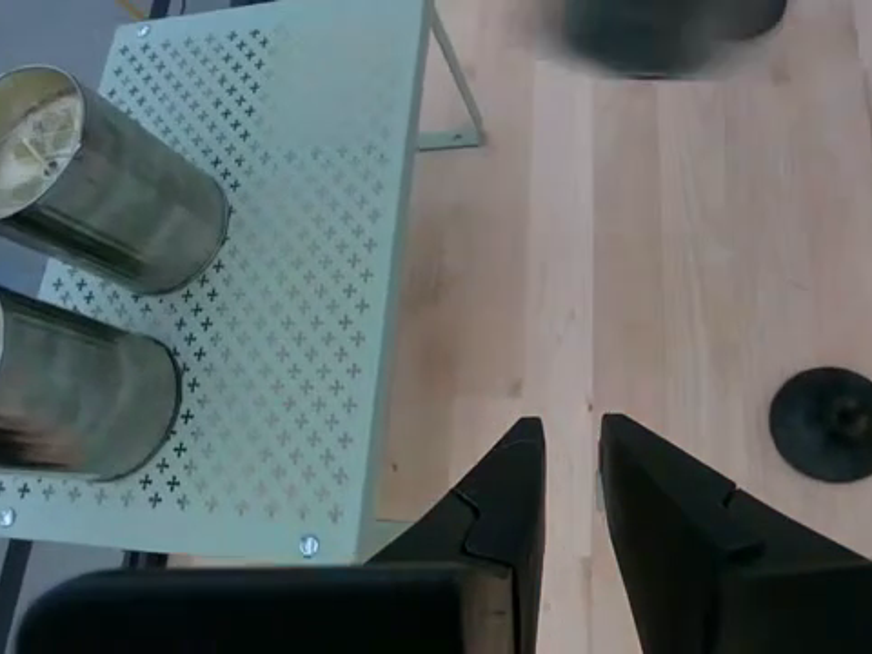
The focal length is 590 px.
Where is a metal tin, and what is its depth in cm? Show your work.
Position in the image: (129, 215)
Edges: (54, 257), (116, 110)
Span in the image = √((116 - 54)² + (257 - 110)²) = 160 px
Physical span ≈ 7.1 cm
Distance from the camera = focal length · physical span / span in the image = 590 · 7.1 / 160 = 26.2 cm
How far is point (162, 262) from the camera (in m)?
0.290
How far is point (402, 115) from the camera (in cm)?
31.1
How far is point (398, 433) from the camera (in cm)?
40.9
